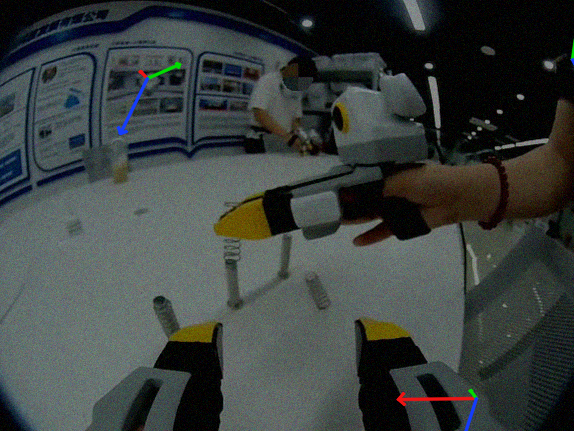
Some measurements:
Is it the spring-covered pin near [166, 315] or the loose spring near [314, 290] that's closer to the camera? The spring-covered pin
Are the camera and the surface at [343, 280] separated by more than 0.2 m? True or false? True
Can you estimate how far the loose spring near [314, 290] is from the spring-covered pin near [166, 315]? Approx. 0.160 m
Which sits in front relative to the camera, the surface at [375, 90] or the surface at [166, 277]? The surface at [166, 277]
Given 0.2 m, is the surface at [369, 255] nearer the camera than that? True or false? False
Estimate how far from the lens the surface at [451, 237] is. Approx. 0.405 m
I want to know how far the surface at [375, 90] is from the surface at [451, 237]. Approx. 2.015 m
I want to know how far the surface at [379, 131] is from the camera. Approx. 0.126 m
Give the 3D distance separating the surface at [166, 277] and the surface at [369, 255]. Approx. 0.303 m
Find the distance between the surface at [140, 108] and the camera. Approx. 1.457 m
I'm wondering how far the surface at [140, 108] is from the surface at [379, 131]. Approx. 2.212 m
